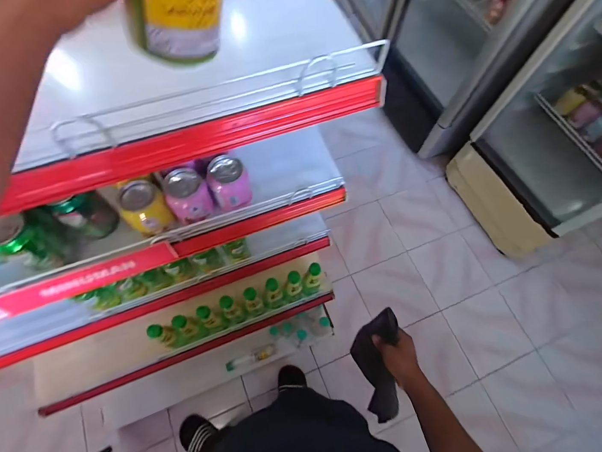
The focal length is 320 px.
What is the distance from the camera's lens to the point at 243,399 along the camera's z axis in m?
1.233

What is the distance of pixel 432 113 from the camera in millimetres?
1393

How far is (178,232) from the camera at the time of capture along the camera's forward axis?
516 millimetres

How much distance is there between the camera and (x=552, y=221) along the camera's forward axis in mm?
1223

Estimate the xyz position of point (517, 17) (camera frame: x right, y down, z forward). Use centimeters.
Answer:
(65.3, -62.7, 96.3)

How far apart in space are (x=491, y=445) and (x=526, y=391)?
247mm

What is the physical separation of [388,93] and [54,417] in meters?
1.961

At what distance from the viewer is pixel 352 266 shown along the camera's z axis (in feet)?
4.744

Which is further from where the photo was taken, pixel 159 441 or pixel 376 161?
pixel 376 161

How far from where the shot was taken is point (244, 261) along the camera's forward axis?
2.527 ft

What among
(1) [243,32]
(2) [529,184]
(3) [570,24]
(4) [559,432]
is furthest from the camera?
(2) [529,184]

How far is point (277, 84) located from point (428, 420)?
53.0 cm

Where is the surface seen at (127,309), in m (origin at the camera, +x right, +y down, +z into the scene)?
(-0.391, 0.187, 0.720)

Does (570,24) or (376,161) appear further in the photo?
(376,161)

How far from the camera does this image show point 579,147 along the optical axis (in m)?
1.089

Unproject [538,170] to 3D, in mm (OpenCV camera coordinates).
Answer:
(973, -229, 1312)

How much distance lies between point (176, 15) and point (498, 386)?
5.100 ft

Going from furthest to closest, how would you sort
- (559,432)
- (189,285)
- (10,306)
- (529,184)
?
(529,184), (559,432), (189,285), (10,306)

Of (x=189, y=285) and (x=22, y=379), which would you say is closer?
(x=189, y=285)

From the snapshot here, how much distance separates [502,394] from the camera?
124.3 cm

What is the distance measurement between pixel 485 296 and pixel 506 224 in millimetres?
322

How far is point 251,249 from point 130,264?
11.82 inches

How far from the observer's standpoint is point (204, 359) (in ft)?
4.209
